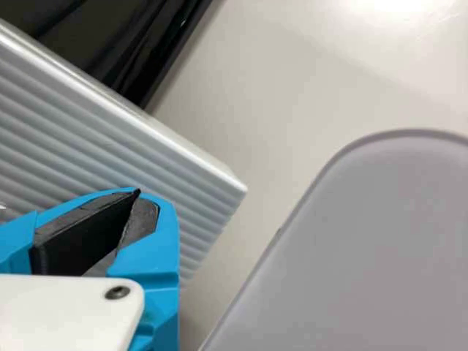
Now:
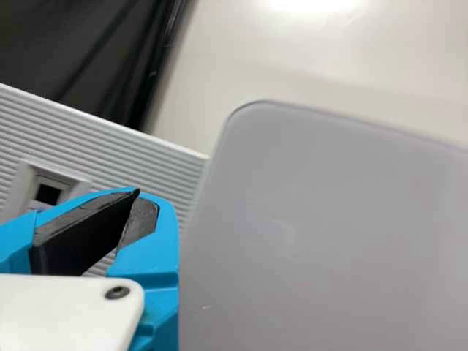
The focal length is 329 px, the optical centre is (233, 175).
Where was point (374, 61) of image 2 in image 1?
[460, 82]
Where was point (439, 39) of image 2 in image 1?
out of view
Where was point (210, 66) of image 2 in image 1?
[250, 36]
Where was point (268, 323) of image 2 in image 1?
out of view
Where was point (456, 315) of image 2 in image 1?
out of view
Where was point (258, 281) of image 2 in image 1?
out of view
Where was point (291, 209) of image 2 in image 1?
out of view
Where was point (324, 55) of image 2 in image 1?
[398, 58]
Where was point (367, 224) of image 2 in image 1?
out of view
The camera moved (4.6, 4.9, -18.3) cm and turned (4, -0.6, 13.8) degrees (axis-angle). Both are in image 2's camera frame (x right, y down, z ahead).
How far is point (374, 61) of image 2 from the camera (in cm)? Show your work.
In image 1: (460, 82)
Lens distortion: small
With the camera's turn undone = (460, 82) rotated by (-4, 0.6, -13.8) degrees = (434, 55)
Parallax in x = 434 - 374 = 60 px
Pixels from centre = 434 - 233 = 201 px
Depth = (focal length * move right - pixels from centre * move ahead) / parallax = (329 * 4.6 - 201 * (-18.3)) / 60 = (1513.4 - (-3678.3)) / 60 = 5191.7 / 60 = 86.5 cm
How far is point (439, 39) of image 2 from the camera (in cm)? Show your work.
In image 1: out of view, so can't triangulate
Estimated depth ~ 80.7 cm
